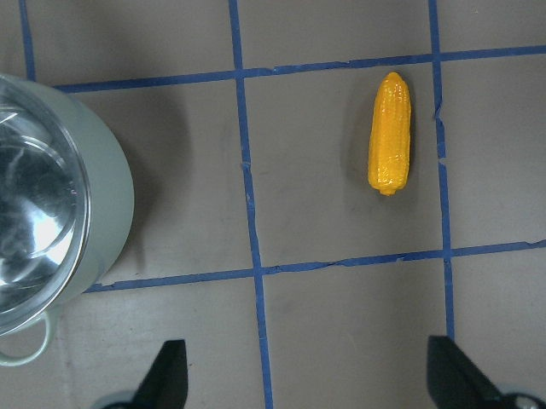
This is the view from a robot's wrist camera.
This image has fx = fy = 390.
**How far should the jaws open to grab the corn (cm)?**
4.1

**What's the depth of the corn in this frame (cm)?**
43.8

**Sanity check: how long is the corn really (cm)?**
13.7

